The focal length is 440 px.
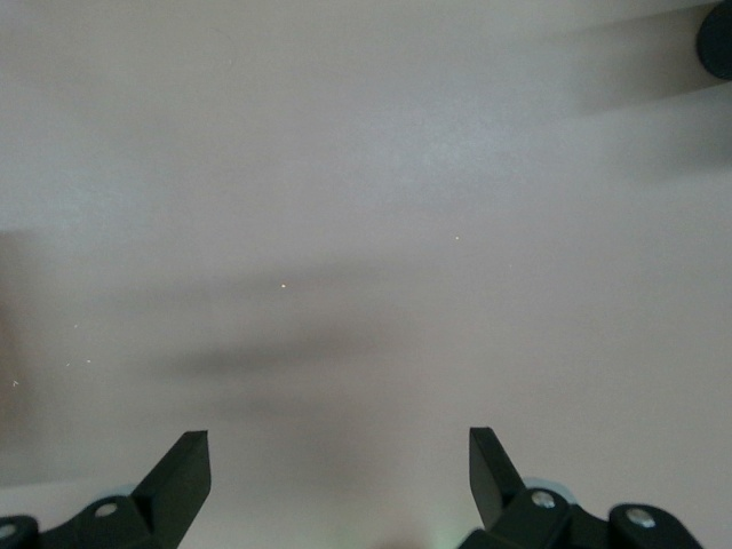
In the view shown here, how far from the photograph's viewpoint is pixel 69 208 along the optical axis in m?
0.61

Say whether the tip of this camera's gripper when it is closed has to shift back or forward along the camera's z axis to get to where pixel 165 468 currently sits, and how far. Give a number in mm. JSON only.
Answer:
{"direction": "back", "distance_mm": 34}

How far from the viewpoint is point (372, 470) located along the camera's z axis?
0.66 metres

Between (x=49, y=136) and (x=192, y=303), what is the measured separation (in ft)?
0.96

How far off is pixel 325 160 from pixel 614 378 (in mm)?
504

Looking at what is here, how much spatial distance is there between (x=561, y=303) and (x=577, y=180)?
0.17 m

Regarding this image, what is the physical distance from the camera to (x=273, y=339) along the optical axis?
633 millimetres

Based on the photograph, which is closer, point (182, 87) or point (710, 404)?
point (182, 87)

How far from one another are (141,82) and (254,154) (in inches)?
6.85

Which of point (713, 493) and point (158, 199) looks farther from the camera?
point (713, 493)

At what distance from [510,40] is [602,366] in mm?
454

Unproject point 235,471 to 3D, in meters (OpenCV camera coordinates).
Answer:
(-0.205, 0.299, 0.673)

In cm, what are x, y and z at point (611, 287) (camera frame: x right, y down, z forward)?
(33.0, 1.5, 59.9)

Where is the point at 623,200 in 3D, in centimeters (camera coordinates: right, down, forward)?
(33.6, -10.0, 57.8)

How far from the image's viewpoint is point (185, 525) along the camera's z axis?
0.13m

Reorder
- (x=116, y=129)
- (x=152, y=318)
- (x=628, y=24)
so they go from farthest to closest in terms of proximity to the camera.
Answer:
(x=152, y=318)
(x=116, y=129)
(x=628, y=24)

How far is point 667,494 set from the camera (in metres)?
0.65

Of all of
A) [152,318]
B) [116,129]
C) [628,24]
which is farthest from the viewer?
[152,318]

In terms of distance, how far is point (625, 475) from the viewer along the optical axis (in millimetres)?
647

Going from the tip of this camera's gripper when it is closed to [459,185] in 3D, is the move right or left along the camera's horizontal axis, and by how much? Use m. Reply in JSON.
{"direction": "right", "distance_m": 0.130}

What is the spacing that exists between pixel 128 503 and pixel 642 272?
0.65 m

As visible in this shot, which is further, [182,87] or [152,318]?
[152,318]

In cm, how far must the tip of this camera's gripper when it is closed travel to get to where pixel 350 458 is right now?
54.1

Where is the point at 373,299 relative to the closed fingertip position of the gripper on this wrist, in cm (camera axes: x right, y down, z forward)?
(1.7, -2.8, 45.3)

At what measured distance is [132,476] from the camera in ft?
2.23

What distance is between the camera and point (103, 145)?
59.3 centimetres

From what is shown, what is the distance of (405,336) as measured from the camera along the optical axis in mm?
624
